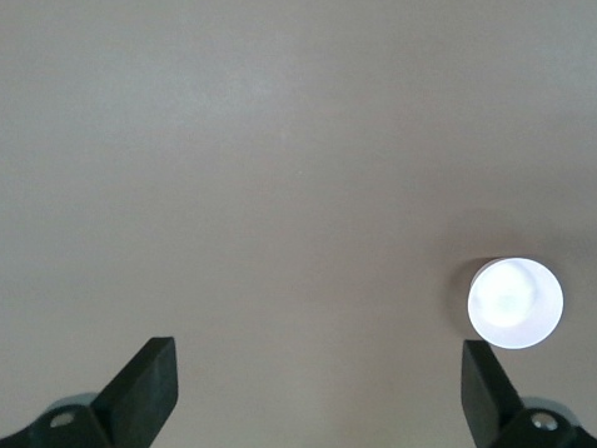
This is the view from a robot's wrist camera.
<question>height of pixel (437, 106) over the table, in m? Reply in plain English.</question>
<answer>Its height is 0.000 m.</answer>
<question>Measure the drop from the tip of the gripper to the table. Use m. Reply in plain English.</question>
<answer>The tips are 0.481 m up.</answer>
